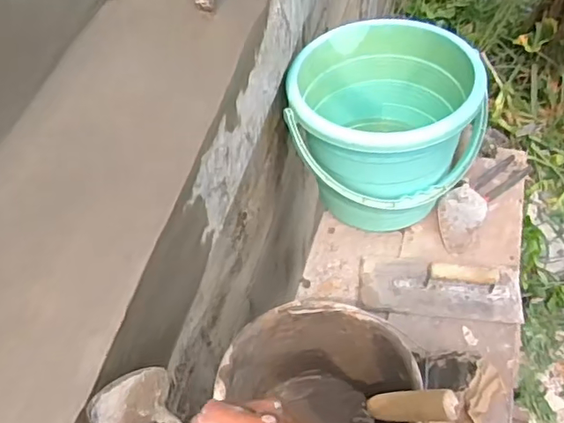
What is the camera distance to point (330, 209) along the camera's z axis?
3.418 ft

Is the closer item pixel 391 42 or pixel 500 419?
pixel 500 419

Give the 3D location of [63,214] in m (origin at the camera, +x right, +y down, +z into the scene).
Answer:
(-0.198, 0.003, 0.496)

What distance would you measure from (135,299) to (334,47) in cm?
68.3

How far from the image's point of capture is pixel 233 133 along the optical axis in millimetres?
660

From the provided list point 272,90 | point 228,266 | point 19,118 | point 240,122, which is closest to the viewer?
point 19,118

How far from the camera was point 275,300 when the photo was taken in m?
1.35

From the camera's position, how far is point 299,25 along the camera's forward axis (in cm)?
87.8

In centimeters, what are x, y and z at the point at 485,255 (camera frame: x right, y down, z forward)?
(35.2, 7.6, 97.2)

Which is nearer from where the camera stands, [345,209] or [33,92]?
[33,92]

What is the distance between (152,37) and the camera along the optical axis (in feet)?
2.07

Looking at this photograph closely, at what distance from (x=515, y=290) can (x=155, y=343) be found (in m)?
0.65

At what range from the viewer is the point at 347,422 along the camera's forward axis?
2.469 ft

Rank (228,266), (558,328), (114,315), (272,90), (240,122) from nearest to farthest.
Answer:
(114,315), (240,122), (272,90), (228,266), (558,328)

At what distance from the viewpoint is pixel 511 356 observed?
2.835 ft

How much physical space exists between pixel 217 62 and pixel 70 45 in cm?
16.5

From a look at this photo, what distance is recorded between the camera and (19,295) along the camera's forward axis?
0.45m

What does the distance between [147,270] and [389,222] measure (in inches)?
24.44

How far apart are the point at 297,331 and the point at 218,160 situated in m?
0.30

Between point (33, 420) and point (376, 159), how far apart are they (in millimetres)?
615

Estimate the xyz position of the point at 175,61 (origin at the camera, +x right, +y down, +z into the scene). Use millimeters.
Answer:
(-118, -167, 611)

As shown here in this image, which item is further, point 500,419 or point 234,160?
point 500,419

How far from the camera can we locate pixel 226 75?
1.965 feet
